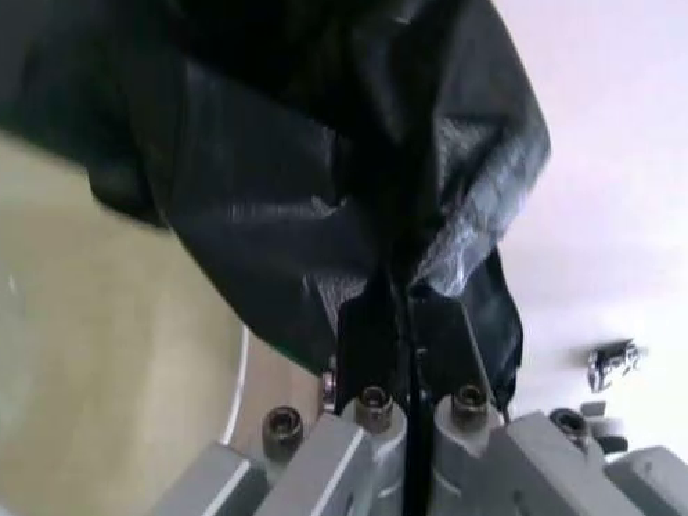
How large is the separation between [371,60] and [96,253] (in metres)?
0.400

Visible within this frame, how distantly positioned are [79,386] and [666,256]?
1076 mm

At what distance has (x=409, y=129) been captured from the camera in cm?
12.7

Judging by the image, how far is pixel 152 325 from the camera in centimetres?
43.3

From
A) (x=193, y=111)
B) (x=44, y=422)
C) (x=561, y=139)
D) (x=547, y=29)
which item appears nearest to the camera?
(x=193, y=111)

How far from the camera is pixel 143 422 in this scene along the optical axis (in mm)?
394

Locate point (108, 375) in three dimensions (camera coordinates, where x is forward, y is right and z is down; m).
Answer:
(0.428, -0.225, 0.085)

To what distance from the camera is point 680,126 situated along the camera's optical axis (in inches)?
26.81

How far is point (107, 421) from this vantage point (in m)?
0.400

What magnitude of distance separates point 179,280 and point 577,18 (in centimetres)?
52.7

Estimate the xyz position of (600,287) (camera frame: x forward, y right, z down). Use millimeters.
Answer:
(1036, 605, 52)

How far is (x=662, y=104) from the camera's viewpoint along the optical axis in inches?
25.70

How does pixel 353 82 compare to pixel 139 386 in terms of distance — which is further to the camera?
pixel 139 386

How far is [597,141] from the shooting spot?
71.6 centimetres

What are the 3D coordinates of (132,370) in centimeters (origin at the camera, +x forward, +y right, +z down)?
(42.5, -20.1, 8.0)

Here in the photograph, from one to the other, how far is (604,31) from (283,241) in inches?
23.59

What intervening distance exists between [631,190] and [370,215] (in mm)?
842

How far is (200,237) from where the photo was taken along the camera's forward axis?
0.442ft

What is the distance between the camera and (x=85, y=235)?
17.18 inches

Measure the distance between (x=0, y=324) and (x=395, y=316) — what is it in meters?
0.468

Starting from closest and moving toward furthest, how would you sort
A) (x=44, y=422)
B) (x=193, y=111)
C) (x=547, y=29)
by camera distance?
(x=193, y=111), (x=44, y=422), (x=547, y=29)

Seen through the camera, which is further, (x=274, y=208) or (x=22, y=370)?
(x=22, y=370)

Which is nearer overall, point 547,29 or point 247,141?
point 247,141
